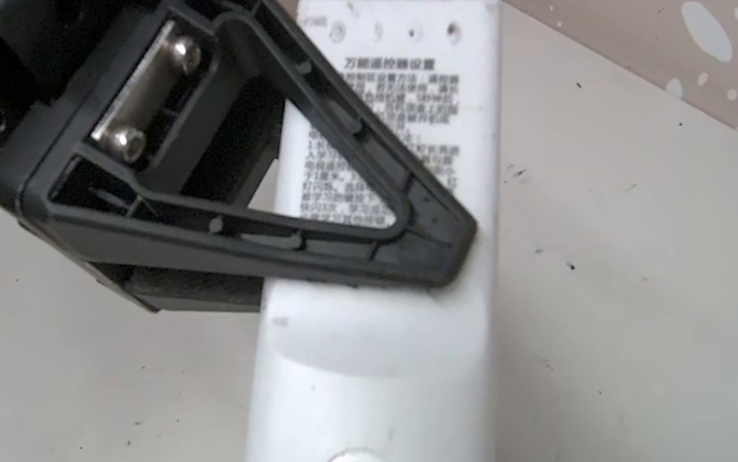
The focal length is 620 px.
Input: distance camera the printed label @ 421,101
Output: Approximately 13.6 centimetres
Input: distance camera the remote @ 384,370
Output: Approximately 11.7 centimetres
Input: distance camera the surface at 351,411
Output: Approximately 11.4 centimetres
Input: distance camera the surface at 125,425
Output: Approximately 32.6 centimetres
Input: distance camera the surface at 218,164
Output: Approximately 14.1 centimetres
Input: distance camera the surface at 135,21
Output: Approximately 12.1 centimetres
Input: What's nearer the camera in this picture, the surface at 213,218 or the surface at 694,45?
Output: The surface at 213,218
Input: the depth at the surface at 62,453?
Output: Approximately 31.2 centimetres
